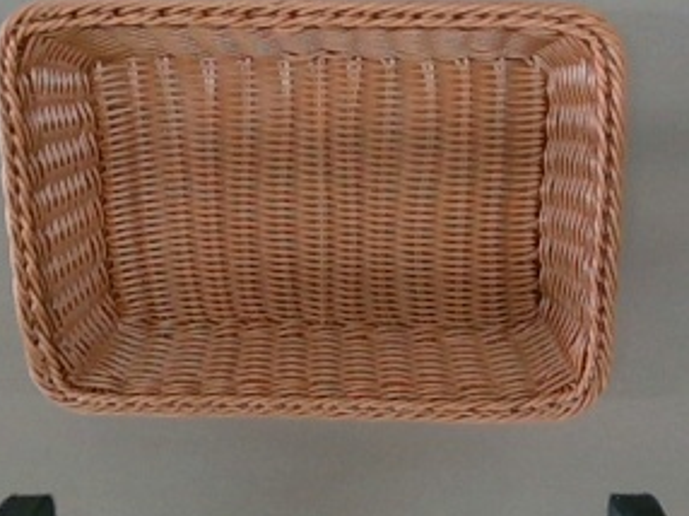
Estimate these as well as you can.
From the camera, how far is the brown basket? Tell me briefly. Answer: The depth is 57.7cm.
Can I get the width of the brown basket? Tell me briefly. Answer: My estimate is 23.7cm.
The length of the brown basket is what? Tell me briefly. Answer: It comes to about 33.7cm.
